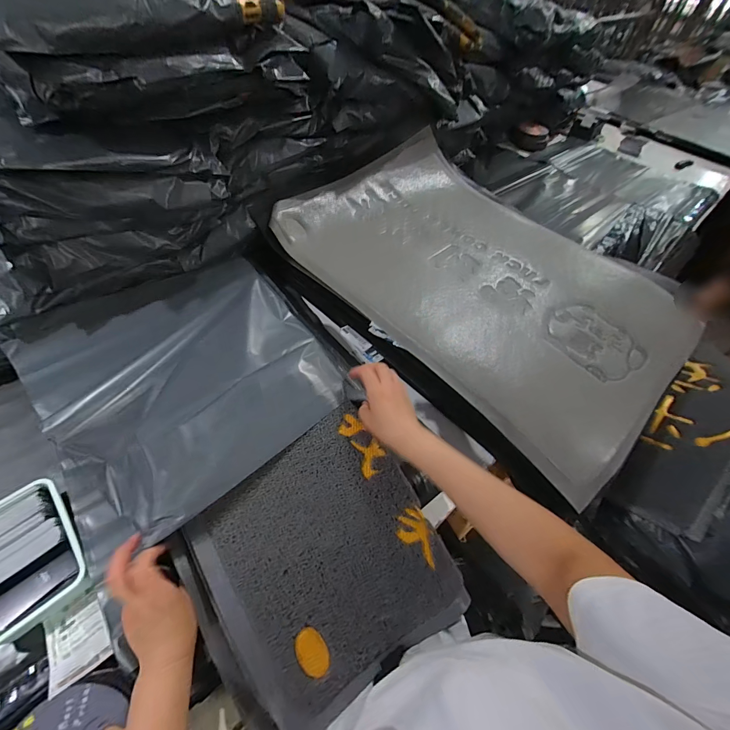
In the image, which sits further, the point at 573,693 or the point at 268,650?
the point at 268,650

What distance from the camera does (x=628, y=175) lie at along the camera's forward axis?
1299 mm

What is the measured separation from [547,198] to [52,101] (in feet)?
4.372

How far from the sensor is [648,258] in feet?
3.040

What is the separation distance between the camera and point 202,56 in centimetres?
55.8

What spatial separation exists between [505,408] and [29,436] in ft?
2.658

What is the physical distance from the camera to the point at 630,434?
575 millimetres

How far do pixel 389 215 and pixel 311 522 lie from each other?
732 mm

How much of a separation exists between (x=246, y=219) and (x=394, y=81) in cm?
48.6

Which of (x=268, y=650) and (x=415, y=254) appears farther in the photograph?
(x=415, y=254)

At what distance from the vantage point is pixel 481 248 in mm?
790

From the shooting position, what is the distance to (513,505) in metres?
0.366

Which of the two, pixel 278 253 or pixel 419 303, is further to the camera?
pixel 278 253

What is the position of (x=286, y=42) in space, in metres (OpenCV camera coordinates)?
(-0.156, -0.642, 0.665)

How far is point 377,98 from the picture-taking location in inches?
31.88

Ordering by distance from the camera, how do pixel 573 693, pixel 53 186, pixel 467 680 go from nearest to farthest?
pixel 573 693 → pixel 467 680 → pixel 53 186

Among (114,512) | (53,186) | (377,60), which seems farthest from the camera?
(377,60)

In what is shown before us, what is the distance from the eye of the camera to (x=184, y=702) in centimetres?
33.3

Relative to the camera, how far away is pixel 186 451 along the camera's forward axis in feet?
1.364

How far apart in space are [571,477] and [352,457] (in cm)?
35.6

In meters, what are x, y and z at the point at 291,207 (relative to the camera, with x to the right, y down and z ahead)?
(-0.172, -0.372, 0.789)

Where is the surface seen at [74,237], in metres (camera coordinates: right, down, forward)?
(-0.477, -0.209, 0.550)

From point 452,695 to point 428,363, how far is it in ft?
1.430
